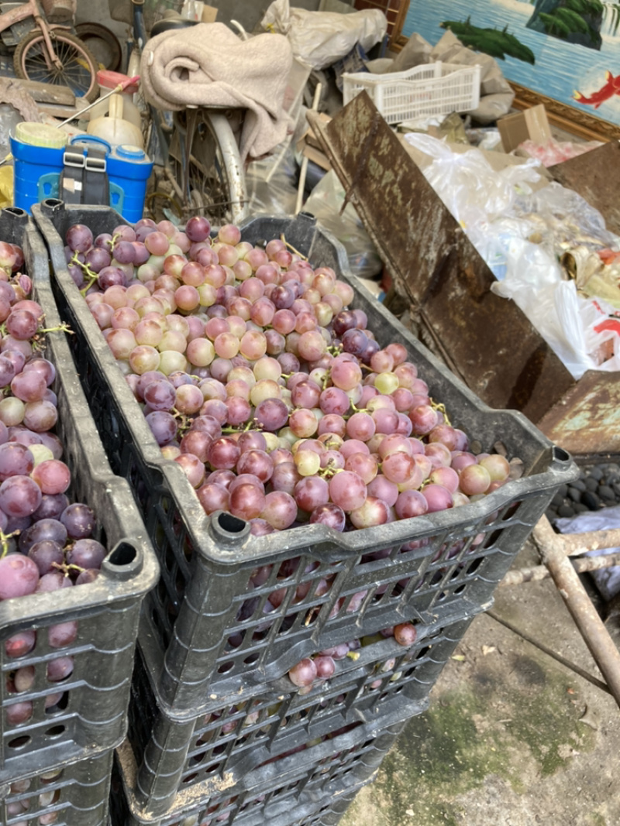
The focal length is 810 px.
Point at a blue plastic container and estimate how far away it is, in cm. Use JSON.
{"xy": [50, 169], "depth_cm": 167.7}
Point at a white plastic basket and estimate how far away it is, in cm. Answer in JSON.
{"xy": [418, 90], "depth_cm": 272.3}
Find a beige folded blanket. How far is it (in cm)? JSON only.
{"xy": [222, 77], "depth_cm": 190.0}
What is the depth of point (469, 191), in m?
2.222
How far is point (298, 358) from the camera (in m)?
1.190
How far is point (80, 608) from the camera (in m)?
0.805
